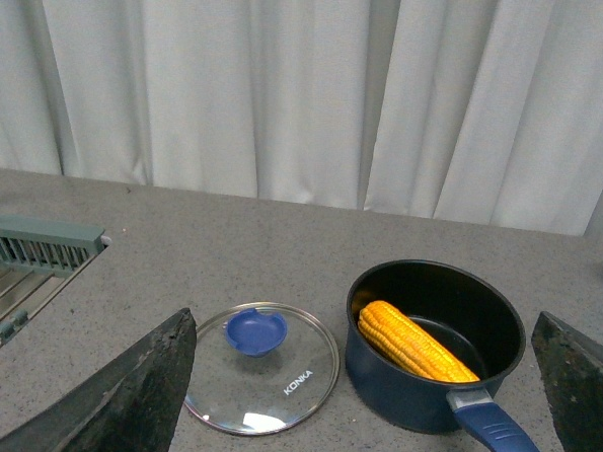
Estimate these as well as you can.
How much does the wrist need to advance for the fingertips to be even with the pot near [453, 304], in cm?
Still 29.2 cm.
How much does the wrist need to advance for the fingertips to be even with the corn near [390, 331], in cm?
Still 23.4 cm.
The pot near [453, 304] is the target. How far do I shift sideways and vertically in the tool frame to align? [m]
You'd move 0.139 m right and 0.220 m down.
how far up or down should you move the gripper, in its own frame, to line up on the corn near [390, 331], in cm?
It's 21.0 cm down.
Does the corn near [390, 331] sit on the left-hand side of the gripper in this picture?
No
